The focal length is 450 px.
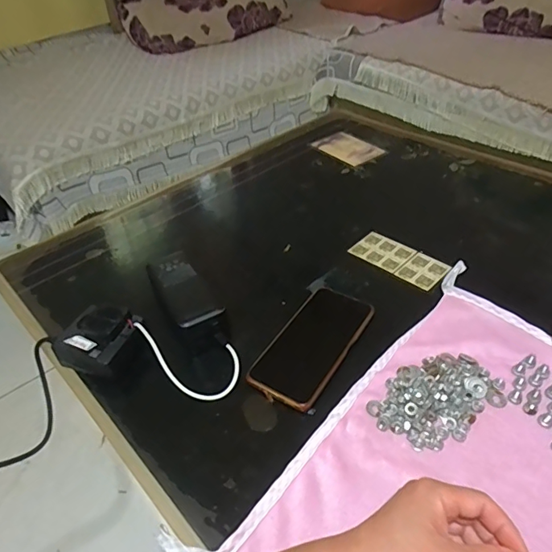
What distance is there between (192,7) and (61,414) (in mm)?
1420

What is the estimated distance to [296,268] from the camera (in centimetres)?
60.3

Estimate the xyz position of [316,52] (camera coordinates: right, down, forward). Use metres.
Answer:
(0.142, -0.779, 1.574)

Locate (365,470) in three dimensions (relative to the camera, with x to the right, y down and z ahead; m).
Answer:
(0.078, 0.170, 0.394)

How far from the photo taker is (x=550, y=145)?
1.118 m

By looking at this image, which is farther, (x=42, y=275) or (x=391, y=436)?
(x=42, y=275)

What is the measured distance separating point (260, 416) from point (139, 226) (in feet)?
1.256

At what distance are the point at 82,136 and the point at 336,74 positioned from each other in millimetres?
856

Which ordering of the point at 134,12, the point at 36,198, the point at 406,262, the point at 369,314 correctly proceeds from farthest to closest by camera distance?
1. the point at 134,12
2. the point at 36,198
3. the point at 406,262
4. the point at 369,314

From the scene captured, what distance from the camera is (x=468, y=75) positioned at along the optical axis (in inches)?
48.75

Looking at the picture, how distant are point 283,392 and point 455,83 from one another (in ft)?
3.669

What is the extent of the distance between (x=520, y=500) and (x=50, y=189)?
44.33 inches

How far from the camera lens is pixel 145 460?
41.8cm

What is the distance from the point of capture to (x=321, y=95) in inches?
63.09

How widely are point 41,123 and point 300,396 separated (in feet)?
3.476

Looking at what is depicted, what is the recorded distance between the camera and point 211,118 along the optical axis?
1.373 m

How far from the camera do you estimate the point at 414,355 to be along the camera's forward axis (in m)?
0.481

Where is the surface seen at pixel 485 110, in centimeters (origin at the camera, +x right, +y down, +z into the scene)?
(55.4, -43.8, 119.7)

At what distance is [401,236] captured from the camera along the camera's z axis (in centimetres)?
65.6

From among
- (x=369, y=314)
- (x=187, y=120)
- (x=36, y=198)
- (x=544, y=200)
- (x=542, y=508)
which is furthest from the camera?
(x=187, y=120)

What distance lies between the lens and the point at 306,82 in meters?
1.563

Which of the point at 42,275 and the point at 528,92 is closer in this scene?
the point at 42,275

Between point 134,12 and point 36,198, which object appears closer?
point 36,198
